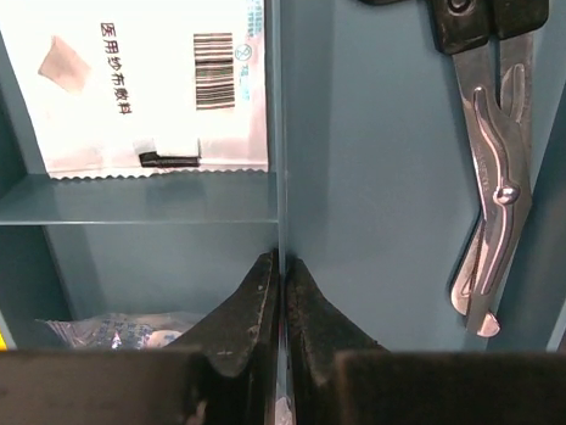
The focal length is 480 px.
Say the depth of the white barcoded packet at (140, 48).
114 millimeters
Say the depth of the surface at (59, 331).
157 millimeters
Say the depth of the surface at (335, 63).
121 millimeters
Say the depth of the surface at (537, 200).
133 millimeters
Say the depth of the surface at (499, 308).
154 millimeters
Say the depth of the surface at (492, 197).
131 millimeters
